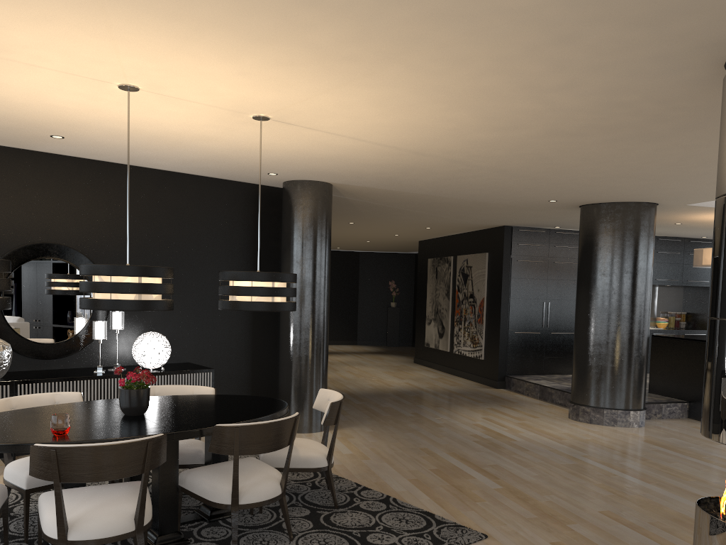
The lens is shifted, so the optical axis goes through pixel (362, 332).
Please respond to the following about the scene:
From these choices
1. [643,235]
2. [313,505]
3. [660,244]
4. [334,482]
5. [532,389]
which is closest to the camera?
[313,505]

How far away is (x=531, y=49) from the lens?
297cm

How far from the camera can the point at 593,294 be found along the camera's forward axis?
777cm

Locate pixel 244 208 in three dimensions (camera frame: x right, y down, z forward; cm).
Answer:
(-131, -137, 693)

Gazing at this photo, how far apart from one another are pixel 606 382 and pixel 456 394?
2.66m

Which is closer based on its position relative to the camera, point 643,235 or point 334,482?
point 334,482

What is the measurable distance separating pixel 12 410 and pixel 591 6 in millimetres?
3823

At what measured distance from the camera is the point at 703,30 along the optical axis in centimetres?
271

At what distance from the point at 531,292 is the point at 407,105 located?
7209 millimetres

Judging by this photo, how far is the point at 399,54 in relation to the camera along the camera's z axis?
3.08 meters

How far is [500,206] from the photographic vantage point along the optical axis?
8258 millimetres

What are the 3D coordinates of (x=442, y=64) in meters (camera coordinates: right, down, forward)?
(0.40, -1.37, 3.20)

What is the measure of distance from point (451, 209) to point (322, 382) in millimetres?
3308

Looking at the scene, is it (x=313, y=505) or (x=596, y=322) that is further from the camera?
(x=596, y=322)

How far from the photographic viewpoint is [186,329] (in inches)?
260

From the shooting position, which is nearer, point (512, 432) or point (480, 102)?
point (480, 102)

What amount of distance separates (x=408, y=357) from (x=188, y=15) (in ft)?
42.4

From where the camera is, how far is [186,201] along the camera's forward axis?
650 cm

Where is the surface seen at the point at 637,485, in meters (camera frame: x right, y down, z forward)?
(2.32, 1.29, 5.29)

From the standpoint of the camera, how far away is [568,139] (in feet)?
15.2

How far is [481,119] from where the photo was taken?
13.7 ft

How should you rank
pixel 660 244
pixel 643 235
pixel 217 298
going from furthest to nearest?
pixel 660 244 → pixel 643 235 → pixel 217 298

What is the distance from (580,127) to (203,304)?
4150 mm
